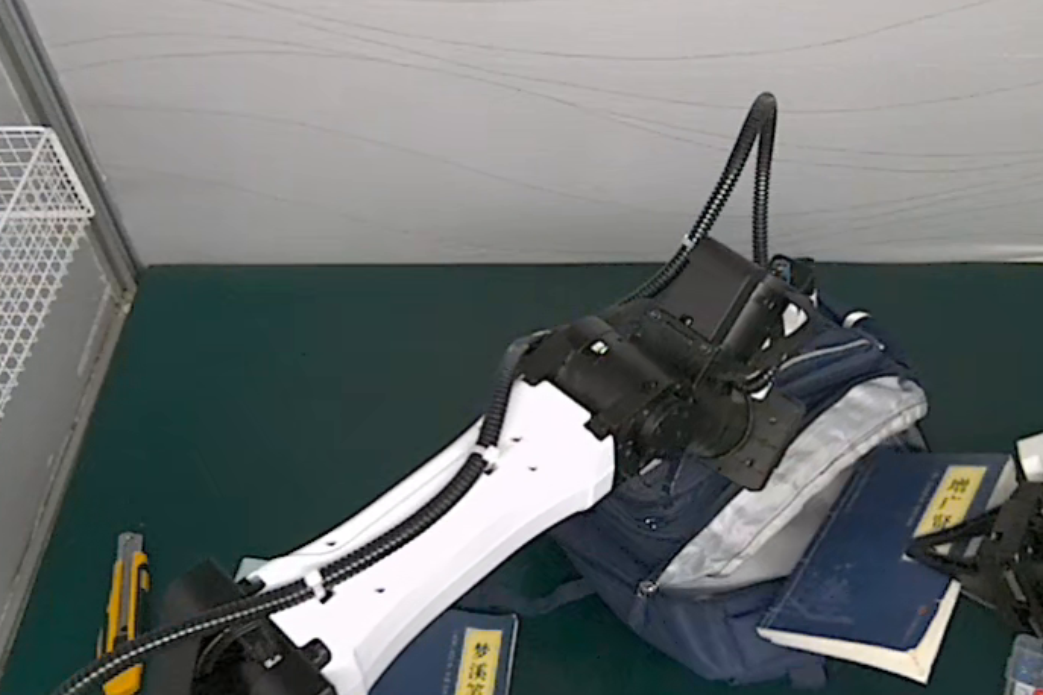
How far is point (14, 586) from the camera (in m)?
1.04
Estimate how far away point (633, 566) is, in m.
0.86
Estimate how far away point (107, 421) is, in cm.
113.5
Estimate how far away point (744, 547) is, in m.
0.79
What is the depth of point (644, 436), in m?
0.57
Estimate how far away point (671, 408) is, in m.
0.57
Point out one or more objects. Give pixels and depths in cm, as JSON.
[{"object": "green mat", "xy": [205, 369], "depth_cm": 115.9}]
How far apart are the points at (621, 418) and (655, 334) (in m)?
0.09
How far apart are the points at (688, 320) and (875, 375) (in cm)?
26.8
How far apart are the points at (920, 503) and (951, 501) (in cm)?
2.3
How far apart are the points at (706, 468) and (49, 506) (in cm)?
72.0
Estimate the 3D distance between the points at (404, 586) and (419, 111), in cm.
72.0
